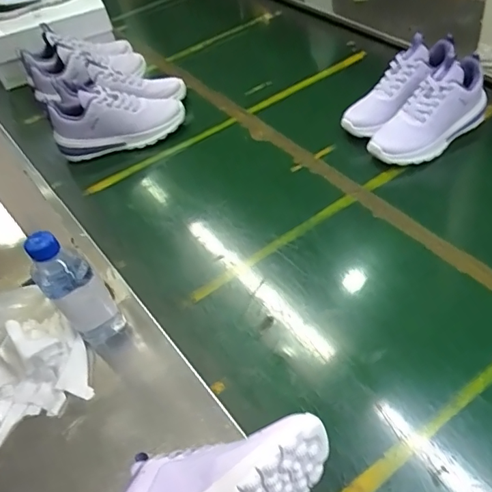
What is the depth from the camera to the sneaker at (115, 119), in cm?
88.4
